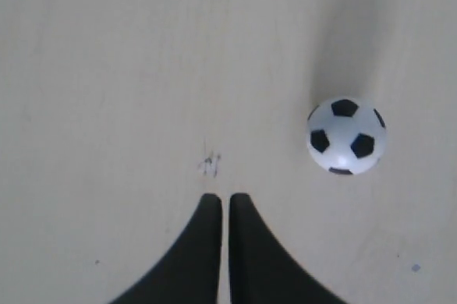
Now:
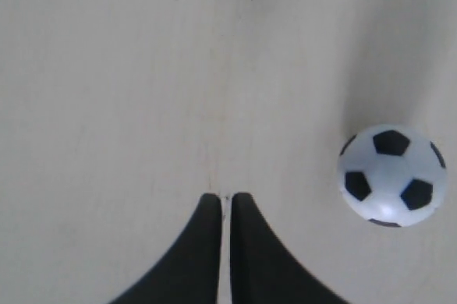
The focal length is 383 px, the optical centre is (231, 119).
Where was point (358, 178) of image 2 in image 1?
[320, 135]
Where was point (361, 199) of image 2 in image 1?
[322, 152]
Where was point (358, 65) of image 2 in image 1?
[322, 50]
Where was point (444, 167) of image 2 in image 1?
[383, 127]
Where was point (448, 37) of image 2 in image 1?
[392, 30]
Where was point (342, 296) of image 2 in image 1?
[309, 237]
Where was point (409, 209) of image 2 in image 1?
[357, 157]
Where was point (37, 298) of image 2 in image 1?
[60, 238]
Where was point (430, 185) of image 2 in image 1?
[373, 139]
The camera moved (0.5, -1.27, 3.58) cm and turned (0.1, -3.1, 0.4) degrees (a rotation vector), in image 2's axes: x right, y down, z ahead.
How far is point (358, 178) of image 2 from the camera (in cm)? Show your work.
Same point in image 1: (320, 135)
Lens distortion: small
Without the rotation = (320, 135) rotated by (-0.1, 3.1, -0.4) degrees = (342, 135)
Shift in y = 135 − 178 = -43 px
Pixels from centre = 135 − 119 = 16 px
Depth = (focal length × move down − pixels from centre × move ahead) ÷ shift = (383 × (-1.27) − 16 × 3.58) ÷ (-43) = (-486.41 − 57.28) ÷ (-43) = -543.69 ÷ (-43) = 12.6 cm
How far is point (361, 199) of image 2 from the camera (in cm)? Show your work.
Same point in image 1: (322, 152)
Lens distortion: small
Without the rotation = (322, 152) rotated by (-0.1, 3.1, -0.4) degrees = (344, 152)
Shift in y = 152 − 199 = -47 px
Pixels from centre = 152 − 119 = 33 px
Depth = (focal length × move down − pixels from centre × move ahead) ÷ shift = (383 × (-1.27) − 33 × 3.58) ÷ (-47) = (-486.41 − 118.14) ÷ (-47) = -604.55 ÷ (-47) = 12.9 cm
